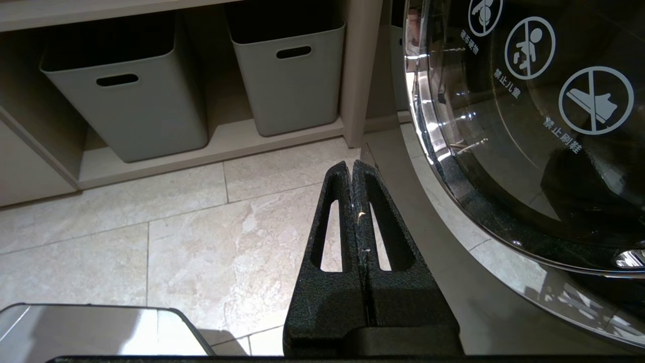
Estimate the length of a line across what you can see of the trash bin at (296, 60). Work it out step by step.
Real span ≈ 23.1 cm
Edges: (241, 71), (342, 51)
Apparent span = √((342 - 241)² + (71 - 51)²) = 103 px
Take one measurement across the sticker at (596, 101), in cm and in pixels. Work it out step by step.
Real span ≈ 5.1 cm
Edges: (596, 66), (596, 134)
Apparent span = 134 - 66 = 68 px
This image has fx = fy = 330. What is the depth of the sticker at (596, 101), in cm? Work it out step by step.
Depth = focal length · real span / apparent span = 330 · 5.1 / 68 = 24.7 cm
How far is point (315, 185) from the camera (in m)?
0.865
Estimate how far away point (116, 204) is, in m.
0.818
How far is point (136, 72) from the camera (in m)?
0.651
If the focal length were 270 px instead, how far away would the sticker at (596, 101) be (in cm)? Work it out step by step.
Depth = focal length · real span / apparent span = 270 · 5.1 / 68 = 20.2 cm
